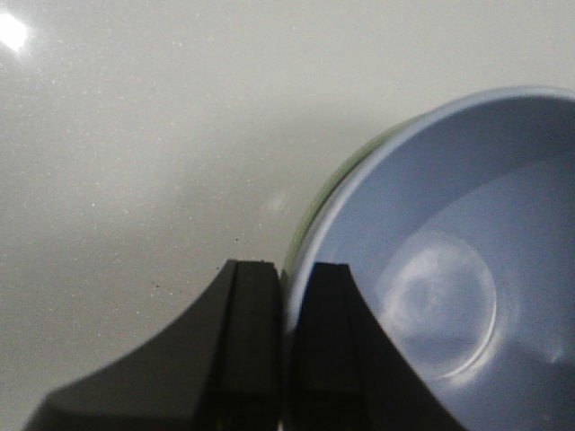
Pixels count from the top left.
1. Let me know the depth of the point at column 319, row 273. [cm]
Roughly 10.9 centimetres.
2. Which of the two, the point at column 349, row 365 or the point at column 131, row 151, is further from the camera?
The point at column 131, row 151 sits farther back.
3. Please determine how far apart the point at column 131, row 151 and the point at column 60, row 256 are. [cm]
My estimate is 4.9 centimetres.
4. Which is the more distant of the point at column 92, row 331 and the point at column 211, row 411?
That's the point at column 92, row 331.
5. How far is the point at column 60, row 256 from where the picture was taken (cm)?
About 17.3 centimetres from the camera.
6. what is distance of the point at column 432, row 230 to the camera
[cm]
I'd estimate 16.2 centimetres.
